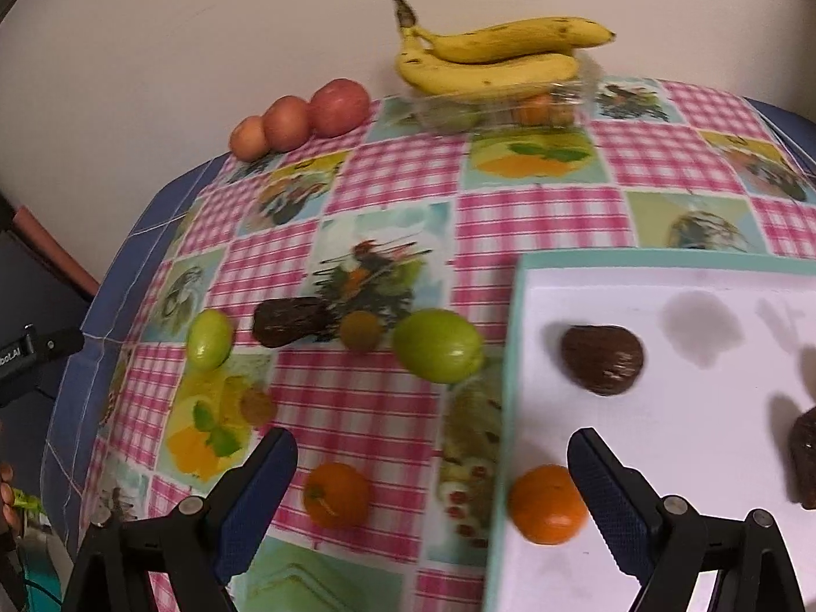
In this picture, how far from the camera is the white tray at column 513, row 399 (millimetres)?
159 millimetres
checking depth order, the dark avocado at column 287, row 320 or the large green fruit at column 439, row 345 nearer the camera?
The large green fruit
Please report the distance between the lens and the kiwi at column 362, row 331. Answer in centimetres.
21.1 centimetres
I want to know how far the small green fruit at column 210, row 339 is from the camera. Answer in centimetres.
23.6 centimetres
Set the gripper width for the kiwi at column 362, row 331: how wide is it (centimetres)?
2.8 centimetres
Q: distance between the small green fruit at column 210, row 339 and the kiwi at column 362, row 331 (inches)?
5.2 inches
